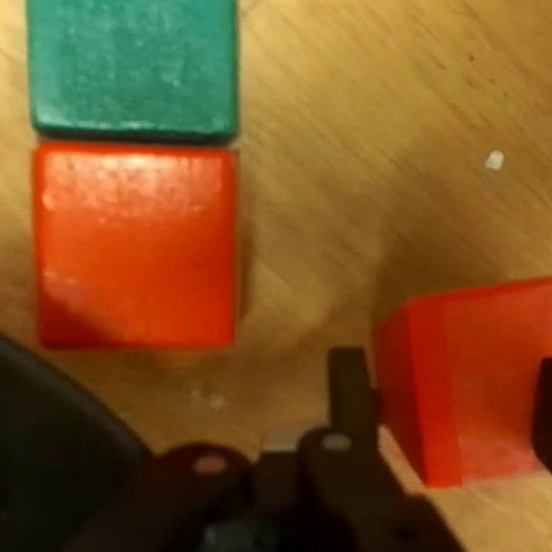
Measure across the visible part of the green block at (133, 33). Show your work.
Physical size ≈ 3.7 cm
Edge pixels: (28, 33), (237, 33)
Size in pixels = 237 - 28 = 209 px
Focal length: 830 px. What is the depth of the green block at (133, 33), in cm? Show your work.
Depth = focal length * physical size / size in pixels = 830 * 3.7 / 209 = 14.7 cm
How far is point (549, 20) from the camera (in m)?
0.196
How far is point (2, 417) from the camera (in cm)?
16.1
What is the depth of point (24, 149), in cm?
17.2
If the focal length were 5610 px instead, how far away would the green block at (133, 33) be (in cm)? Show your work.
Depth = focal length * physical size / size in pixels = 5610 * 3.7 / 209 = 99.3 cm
